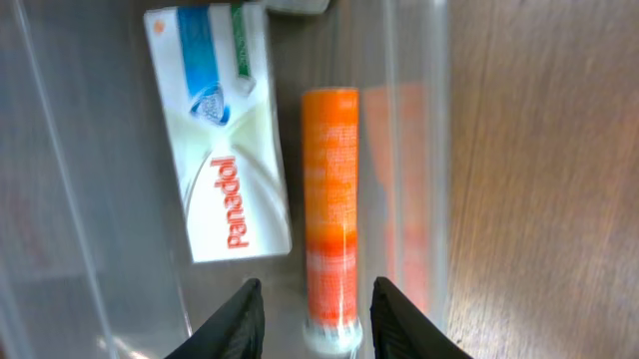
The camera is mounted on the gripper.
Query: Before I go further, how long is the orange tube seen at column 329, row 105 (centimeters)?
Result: 12.5
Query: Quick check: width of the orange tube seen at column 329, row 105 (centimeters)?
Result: 2.6
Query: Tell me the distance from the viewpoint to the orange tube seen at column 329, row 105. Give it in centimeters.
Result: 15.2
